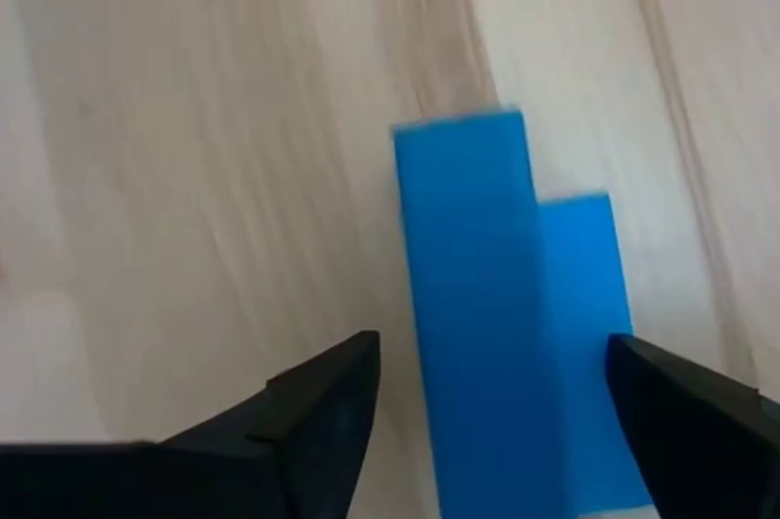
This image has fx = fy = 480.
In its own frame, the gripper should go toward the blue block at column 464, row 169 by 0.3 inches to the left and 1.6 inches up.
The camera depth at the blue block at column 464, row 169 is 3.9 inches.
